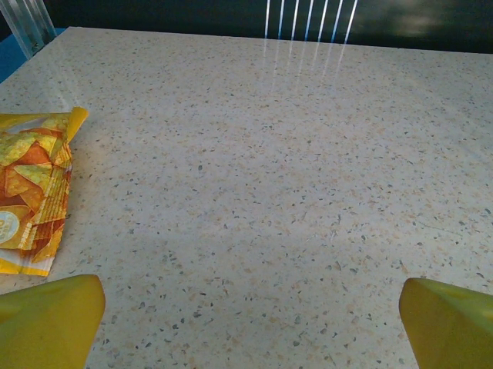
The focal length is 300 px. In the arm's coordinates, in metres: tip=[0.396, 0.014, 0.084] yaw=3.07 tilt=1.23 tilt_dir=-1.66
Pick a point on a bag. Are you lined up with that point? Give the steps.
Bag: at (35, 192)
Going straight down, the gripper lands at: (242, 357)
Error right in the picture: about -0.132 m
Error up in the picture: about 0.084 m
Picture right, in the arm's axes = (cos(yaw), sin(yaw)) = (cos(3.07), sin(3.07)) = (-0.997, 0.072)
Picture up, in the arm's axes = (-sin(yaw), cos(yaw)) = (-0.072, -0.997)
Move = error right * picture right + error up * picture up = -0.132 * (-0.997, 0.072) + 0.084 * (-0.072, -0.997) = (0.126, -0.093) m
Target = tip + move = (0.396, 0.014) + (0.126, -0.093) = (0.522, -0.079) m
Distance to move = sqrt(0.126^2 + (-0.093)^2) = 0.157 m
Lined up (within 0.02 m)? 0.157 >= 0.02, so no
